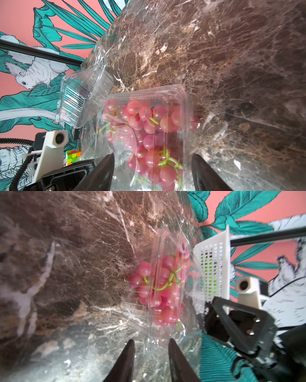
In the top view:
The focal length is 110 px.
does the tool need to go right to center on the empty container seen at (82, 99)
No
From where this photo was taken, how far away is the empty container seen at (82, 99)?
24.4 cm
